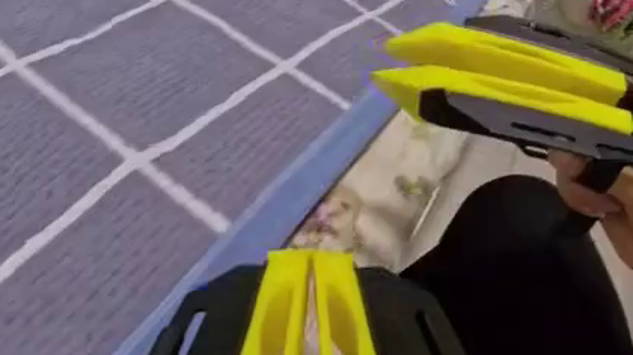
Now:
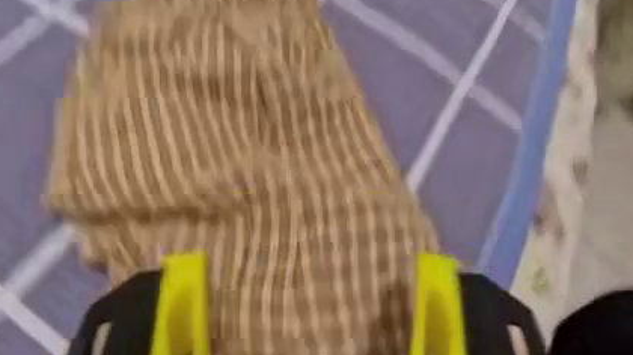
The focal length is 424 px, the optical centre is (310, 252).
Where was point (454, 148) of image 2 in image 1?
[341, 35]
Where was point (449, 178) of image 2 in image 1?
[332, 46]
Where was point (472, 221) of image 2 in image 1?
[345, 68]
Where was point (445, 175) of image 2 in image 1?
[329, 44]
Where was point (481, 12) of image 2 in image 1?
out of view
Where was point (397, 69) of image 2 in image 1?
out of view
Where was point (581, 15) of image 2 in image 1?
out of view
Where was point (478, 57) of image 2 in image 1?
[379, 1]
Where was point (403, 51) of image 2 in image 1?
out of view
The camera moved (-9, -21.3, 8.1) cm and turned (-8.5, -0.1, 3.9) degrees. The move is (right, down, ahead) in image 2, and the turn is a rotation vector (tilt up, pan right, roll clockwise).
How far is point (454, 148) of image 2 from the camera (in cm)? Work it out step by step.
In image 1: (341, 35)
Lens distortion: too large to triangulate
Depth ≈ 29.6 cm
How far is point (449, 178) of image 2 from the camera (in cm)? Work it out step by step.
In image 1: (332, 46)
Lens distortion: too large to triangulate
Depth ≈ 28.3 cm
